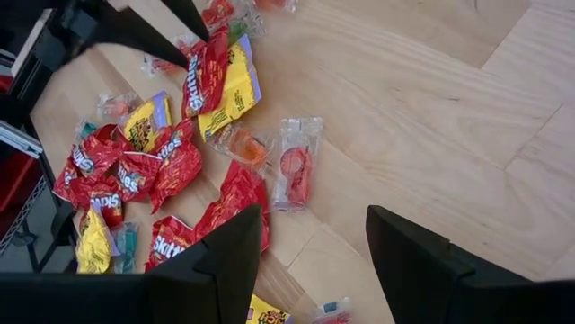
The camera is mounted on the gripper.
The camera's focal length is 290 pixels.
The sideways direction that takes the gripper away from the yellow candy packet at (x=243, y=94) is right.
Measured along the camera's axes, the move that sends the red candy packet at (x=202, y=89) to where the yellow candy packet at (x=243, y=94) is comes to 4.4 cm right, 1.1 cm down and 2.8 cm back.
